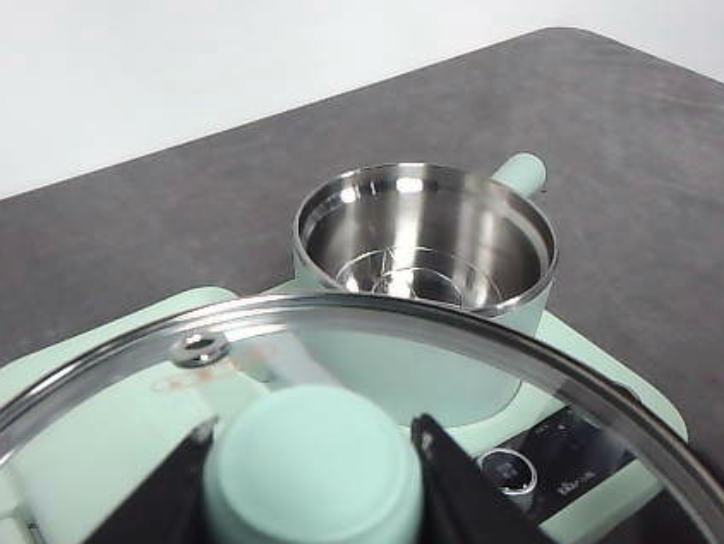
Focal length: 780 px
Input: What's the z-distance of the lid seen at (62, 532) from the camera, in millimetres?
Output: 161 mm
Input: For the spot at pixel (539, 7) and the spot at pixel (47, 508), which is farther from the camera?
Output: the spot at pixel (539, 7)
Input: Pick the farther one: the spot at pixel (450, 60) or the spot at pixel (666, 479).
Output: the spot at pixel (450, 60)
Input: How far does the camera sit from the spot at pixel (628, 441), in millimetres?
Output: 162 mm
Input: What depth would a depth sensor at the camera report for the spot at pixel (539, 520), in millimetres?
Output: 410 mm
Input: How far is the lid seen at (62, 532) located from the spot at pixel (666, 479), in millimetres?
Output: 122 mm
